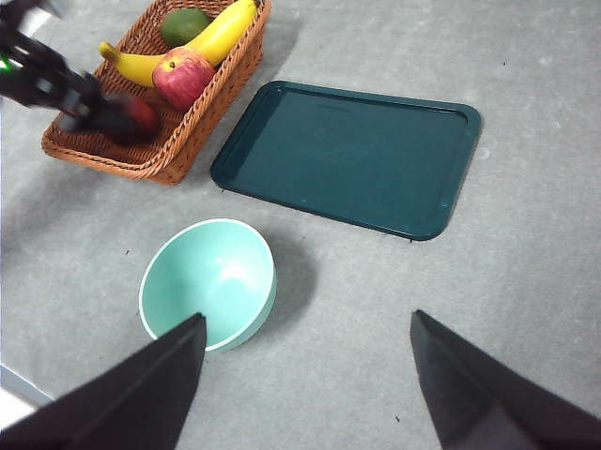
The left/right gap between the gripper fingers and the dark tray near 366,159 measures 6 cm right.
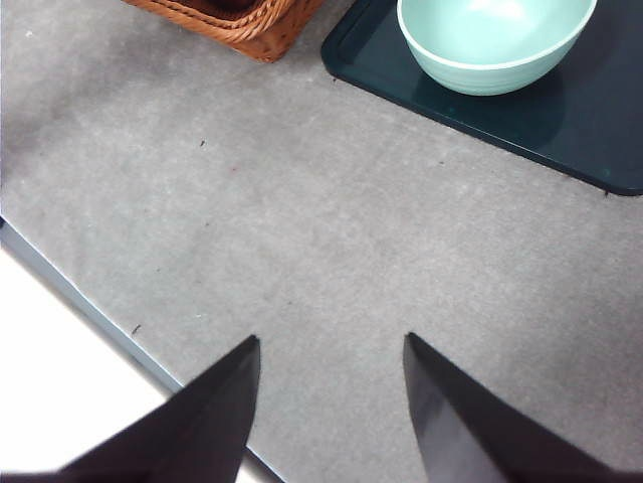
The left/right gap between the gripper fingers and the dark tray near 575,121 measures 16 cm right.
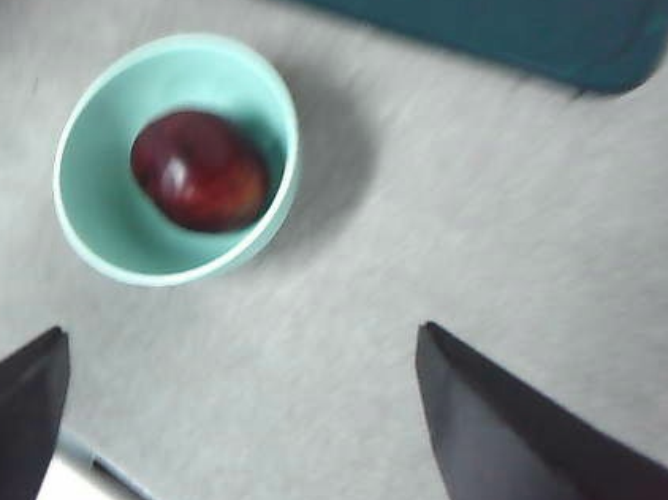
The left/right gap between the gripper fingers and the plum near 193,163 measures 2 cm left.
